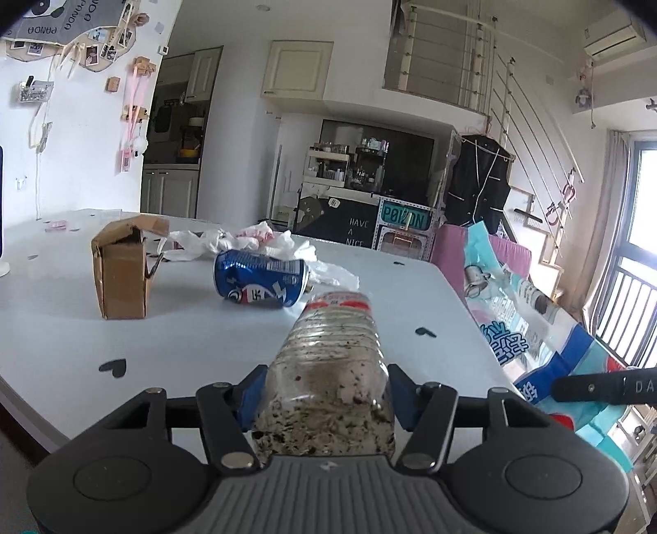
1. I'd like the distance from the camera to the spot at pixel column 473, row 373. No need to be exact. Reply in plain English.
0.3 m from the camera.
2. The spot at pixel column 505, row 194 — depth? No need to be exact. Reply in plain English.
I'd say 1.8 m.
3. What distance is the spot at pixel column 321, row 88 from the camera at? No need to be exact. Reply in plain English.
1.8 m or so.
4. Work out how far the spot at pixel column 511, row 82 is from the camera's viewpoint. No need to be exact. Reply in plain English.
Estimated at 1.6 m.
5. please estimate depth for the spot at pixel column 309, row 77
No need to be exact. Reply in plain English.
Around 1.8 m.
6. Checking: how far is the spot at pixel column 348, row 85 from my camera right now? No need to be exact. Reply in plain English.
1.8 m.
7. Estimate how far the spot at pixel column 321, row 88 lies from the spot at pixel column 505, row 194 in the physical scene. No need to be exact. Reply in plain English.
Looks like 1.5 m.
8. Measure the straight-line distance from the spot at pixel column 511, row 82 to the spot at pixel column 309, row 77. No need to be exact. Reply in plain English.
They're about 1.5 m apart.
